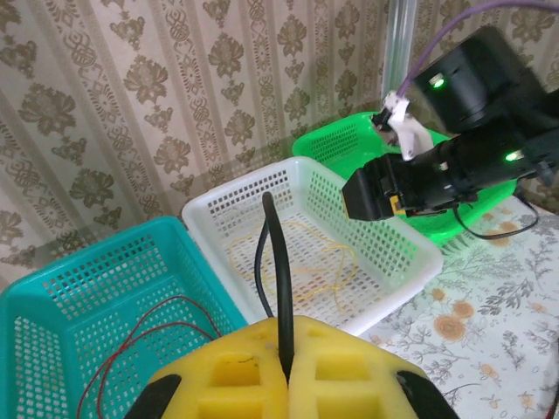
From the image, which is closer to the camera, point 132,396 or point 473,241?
point 132,396

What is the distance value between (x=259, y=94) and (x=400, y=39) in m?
0.374

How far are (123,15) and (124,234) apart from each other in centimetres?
31.6

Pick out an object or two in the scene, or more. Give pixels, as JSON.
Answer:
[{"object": "black cable", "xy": [281, 271]}, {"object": "red cable", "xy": [128, 343]}]

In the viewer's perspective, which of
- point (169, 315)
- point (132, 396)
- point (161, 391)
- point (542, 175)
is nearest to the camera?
point (161, 391)

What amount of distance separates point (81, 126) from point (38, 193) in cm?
12.2

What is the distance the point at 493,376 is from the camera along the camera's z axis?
1.394 ft

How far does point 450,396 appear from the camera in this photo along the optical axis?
1.352 ft

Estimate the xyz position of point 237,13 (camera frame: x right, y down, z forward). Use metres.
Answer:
(-0.074, -0.322, 0.553)

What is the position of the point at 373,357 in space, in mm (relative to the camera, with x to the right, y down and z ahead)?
(19, 30, 69)

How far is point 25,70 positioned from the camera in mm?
430

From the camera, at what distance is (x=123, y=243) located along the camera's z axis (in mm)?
536

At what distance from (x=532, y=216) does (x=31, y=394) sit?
81.7 cm

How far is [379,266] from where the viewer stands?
1.795ft

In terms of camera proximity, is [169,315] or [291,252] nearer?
[169,315]

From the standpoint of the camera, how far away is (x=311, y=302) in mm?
526

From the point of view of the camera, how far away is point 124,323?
20.79 inches

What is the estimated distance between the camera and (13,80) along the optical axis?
1.404ft
